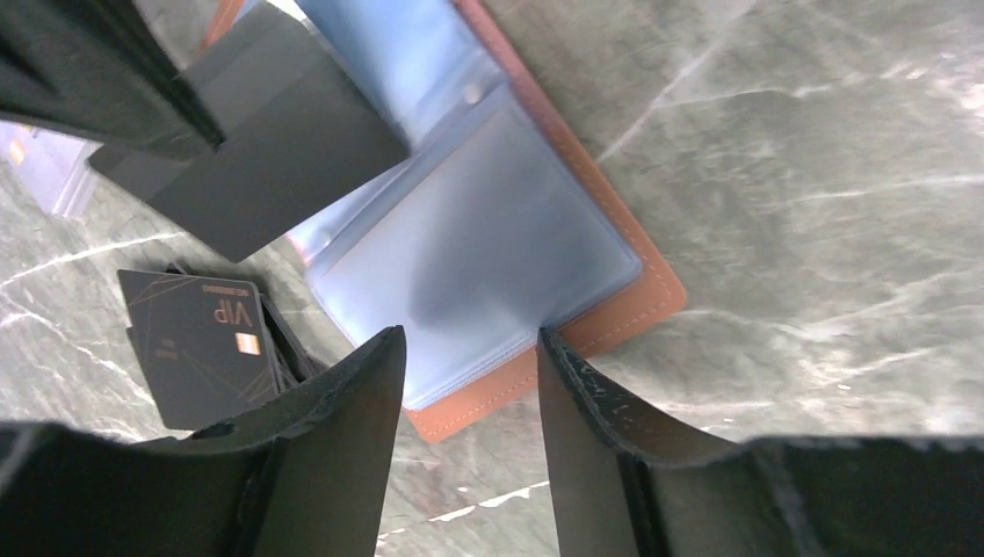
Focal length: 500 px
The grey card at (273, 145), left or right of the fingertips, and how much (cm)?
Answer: Left: 5.9 centimeters
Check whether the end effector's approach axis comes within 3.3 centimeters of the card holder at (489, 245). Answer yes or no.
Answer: Yes
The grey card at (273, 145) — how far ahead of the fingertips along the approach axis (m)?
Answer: 0.043 meters
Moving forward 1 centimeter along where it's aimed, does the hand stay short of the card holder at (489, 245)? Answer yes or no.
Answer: Yes
